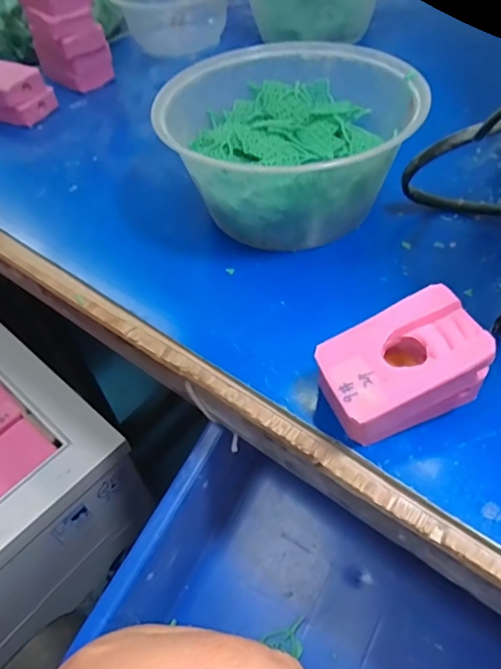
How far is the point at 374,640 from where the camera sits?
0.317 meters

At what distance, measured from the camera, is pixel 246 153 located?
13.12 inches

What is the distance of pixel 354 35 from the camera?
53.5 cm

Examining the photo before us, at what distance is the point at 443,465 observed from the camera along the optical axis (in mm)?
234

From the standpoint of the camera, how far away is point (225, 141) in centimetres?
33.8

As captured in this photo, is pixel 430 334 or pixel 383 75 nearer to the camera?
pixel 430 334

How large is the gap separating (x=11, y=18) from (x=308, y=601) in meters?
0.640

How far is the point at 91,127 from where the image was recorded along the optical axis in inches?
18.69

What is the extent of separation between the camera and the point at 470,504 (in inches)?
8.70

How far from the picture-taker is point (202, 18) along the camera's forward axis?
0.583 meters

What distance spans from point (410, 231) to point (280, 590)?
0.255 m

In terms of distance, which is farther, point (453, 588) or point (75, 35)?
point (75, 35)

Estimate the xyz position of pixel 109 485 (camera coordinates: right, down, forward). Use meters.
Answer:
(-0.125, 0.134, 0.455)

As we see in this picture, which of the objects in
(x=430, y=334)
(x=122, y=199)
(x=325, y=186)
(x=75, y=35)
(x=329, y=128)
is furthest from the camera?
(x=75, y=35)

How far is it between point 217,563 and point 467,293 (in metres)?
0.245

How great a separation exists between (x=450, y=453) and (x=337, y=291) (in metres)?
0.129

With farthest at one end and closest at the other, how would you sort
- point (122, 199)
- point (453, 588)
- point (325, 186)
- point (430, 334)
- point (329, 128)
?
point (122, 199)
point (329, 128)
point (453, 588)
point (325, 186)
point (430, 334)

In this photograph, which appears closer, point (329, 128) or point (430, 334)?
point (430, 334)

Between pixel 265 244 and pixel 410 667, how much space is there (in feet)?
0.894

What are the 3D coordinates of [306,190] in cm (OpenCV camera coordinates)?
(3.2, -8.1, 28.7)

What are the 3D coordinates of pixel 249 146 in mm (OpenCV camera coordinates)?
(-1, -123, 334)

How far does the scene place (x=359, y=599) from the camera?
0.329 m

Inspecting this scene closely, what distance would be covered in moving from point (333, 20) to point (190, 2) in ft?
0.501
